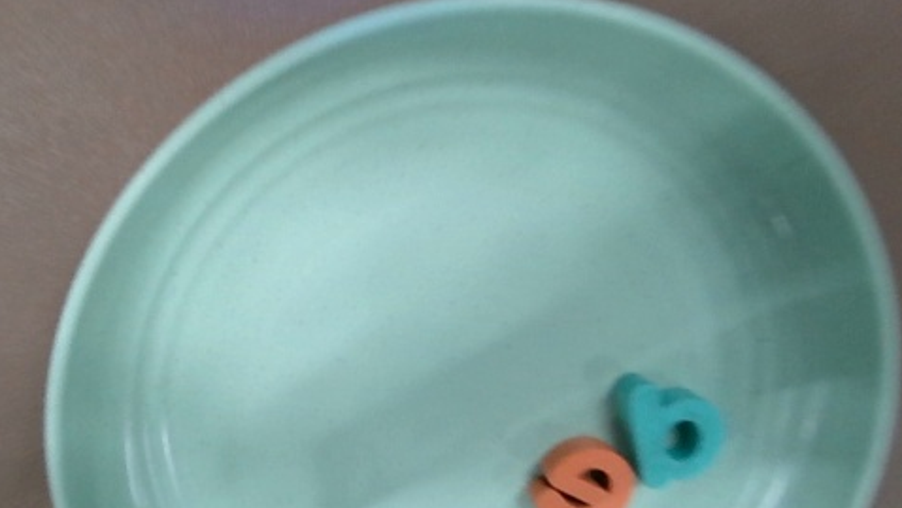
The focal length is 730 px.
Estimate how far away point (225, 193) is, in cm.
16.2
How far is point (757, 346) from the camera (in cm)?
18.9
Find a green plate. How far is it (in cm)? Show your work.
Position in the image: (255, 218)
Opposite edges: (53, 503), (883, 249)
Size in pixels = √((883 − 53)² + (503 − 249)²) = 868 px
Physical size ≈ 19.4 cm
Depth = focal length × physical size / size in pixels = 730 × 19.4 / 868 = 16.3 cm
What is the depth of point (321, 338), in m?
0.181
